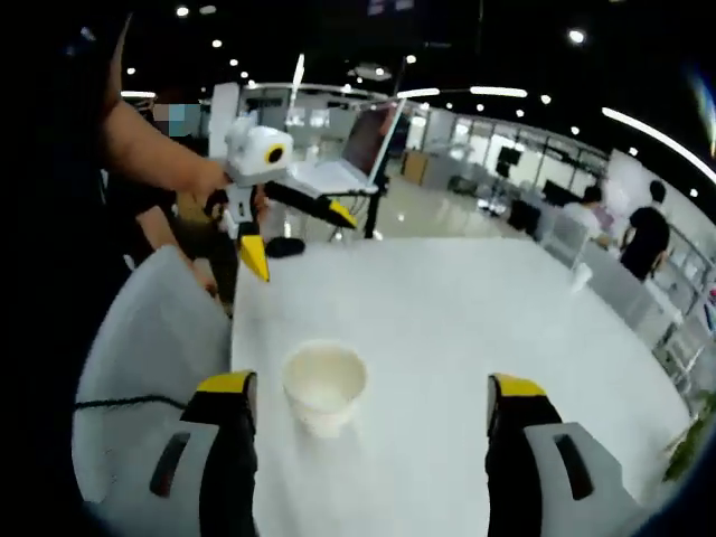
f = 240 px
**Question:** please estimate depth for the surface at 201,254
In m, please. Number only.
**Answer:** 1.004

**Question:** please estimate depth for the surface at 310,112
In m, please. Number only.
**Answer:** 4.852

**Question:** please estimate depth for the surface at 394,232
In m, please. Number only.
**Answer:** 2.864

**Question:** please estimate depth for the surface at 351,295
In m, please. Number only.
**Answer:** 0.448

